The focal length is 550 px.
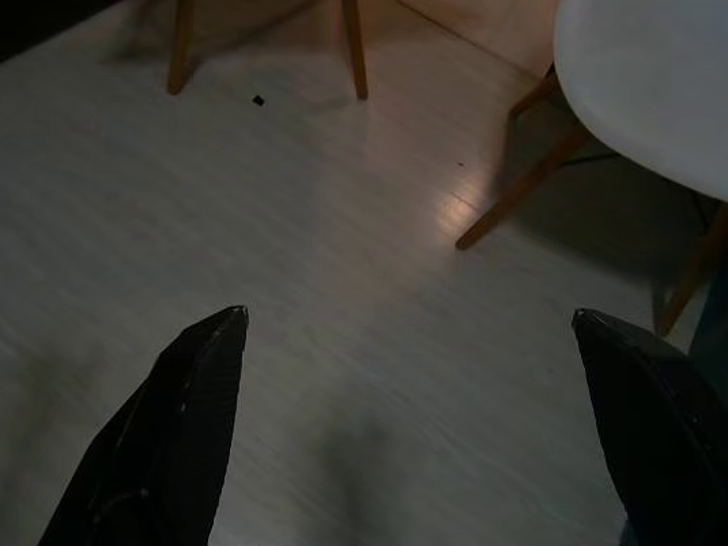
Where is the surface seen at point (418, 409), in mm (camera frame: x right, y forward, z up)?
(77, 776, -190)

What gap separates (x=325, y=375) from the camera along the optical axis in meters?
0.78

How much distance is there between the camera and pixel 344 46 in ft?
3.51

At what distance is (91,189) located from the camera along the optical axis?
866 mm

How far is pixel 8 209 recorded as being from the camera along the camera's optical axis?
33.14 inches

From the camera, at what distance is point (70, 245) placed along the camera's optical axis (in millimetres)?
830

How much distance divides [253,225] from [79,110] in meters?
0.37

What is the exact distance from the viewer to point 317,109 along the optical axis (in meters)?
0.99

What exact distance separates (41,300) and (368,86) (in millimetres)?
661

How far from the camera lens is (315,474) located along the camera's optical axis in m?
0.72

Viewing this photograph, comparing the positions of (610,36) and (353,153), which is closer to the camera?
(610,36)

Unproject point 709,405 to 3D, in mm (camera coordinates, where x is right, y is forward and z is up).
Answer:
(48, 76, -18)

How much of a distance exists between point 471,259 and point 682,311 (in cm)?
34.2

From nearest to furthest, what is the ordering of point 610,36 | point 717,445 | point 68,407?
point 717,445, point 610,36, point 68,407

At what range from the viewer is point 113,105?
3.060ft

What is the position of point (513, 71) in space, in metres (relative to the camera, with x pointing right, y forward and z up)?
(0.310, 1.114, 0.416)

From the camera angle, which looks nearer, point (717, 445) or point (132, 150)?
point (717, 445)

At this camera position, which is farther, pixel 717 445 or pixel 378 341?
pixel 378 341

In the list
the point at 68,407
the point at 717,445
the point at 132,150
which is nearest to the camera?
the point at 717,445

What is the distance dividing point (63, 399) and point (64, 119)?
1.541ft

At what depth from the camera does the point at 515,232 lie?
3.044 feet

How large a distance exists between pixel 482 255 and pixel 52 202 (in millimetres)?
687

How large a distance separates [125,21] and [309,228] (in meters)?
0.56
